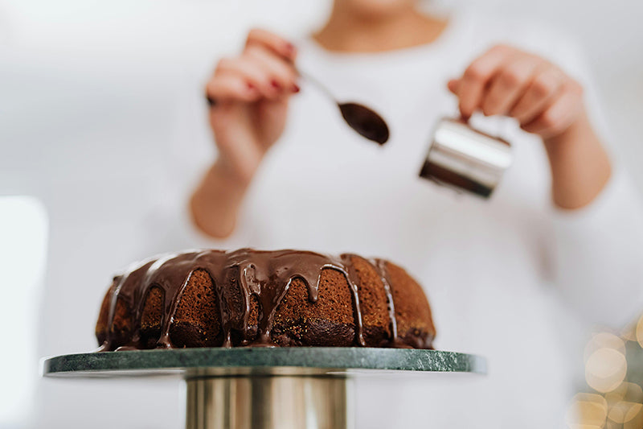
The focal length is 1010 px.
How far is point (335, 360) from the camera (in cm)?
63.7
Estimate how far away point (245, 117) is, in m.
0.993
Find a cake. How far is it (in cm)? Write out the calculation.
Pixel: (264, 302)
Opposite edges: (103, 302), (428, 304)
Size in pixels = √((428 − 103)² + (304 − 302)²) = 325 px
Real size ≈ 23.8 cm
Depth = focal length × real size / size in pixels = 1010 × 23.8 / 325 = 74.0 cm
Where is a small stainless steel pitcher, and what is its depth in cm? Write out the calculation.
Pixel: (466, 158)
Opposite edges: (429, 148), (505, 169)
Size in pixels = √((505 − 429)² + (169 − 148)²) = 79 px
Real size ≈ 6.8 cm
Depth = focal length × real size / size in pixels = 1010 × 6.8 / 79 = 86.9 cm
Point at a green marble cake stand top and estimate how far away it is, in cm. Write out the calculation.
Pixel: (260, 363)
Opposite edges: (42, 363), (482, 360)
Size in pixels = √((482 − 42)² + (363 − 360)²) = 440 px
Real size ≈ 28.2 cm
Depth = focal length × real size / size in pixels = 1010 × 28.2 / 440 = 64.7 cm
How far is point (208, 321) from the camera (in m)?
0.735
